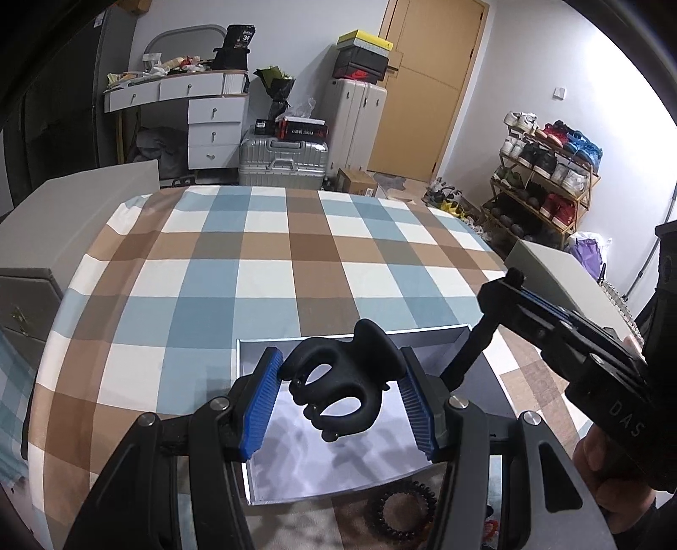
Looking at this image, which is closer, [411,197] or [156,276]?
[156,276]

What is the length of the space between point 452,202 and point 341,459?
2000 millimetres

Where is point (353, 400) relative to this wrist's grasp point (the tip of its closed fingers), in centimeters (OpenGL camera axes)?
(1.2, -5.5, -6.8)

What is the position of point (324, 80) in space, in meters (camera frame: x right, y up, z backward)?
(-0.109, 1.531, -1.457)

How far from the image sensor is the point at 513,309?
10.2 centimetres

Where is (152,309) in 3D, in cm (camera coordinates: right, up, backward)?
(-18.9, -2.0, -21.3)

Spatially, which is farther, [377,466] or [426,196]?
[426,196]

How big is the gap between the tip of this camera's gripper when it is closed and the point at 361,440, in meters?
0.092

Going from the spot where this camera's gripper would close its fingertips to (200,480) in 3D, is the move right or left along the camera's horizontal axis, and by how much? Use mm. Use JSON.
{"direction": "left", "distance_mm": 33}

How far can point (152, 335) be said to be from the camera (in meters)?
0.194

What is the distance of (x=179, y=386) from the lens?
0.171 meters

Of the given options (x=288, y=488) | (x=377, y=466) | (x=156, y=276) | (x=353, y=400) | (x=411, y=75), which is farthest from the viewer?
(x=411, y=75)

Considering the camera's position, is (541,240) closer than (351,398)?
No

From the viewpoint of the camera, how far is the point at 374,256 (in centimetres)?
35.9

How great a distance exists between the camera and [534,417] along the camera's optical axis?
6.0cm

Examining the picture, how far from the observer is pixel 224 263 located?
0.284 m

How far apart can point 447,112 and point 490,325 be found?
2.478 meters

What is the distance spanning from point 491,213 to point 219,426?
1832 millimetres

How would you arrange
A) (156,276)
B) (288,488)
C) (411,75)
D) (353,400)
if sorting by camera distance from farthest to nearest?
(411,75) → (156,276) → (353,400) → (288,488)

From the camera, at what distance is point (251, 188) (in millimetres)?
447

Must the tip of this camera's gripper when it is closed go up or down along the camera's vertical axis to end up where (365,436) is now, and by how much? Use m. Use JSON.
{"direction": "down", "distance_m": 0.078}

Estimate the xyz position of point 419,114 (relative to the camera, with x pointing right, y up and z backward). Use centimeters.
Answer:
(68.1, 149.6, -178.0)

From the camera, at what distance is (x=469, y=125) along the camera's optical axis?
178.9 cm

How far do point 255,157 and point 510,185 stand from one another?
149.7cm

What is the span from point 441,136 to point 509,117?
0.909 m

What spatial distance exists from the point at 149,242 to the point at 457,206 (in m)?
1.757

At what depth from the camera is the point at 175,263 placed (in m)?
0.267
